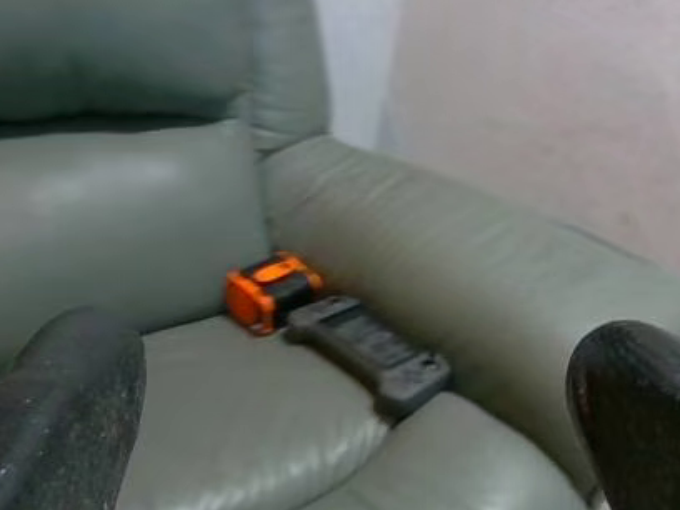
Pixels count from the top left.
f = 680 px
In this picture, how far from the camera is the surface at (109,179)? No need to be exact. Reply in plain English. The surface at (109,179) sits 84 cm from the camera.
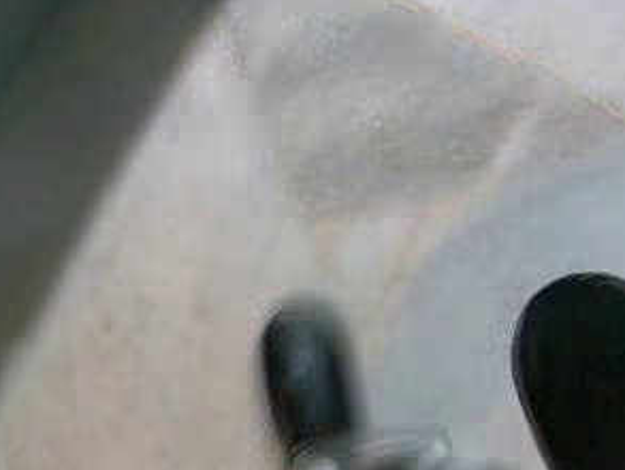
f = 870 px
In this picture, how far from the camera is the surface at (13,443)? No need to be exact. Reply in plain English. The surface at (13,443) sits 65 cm from the camera.
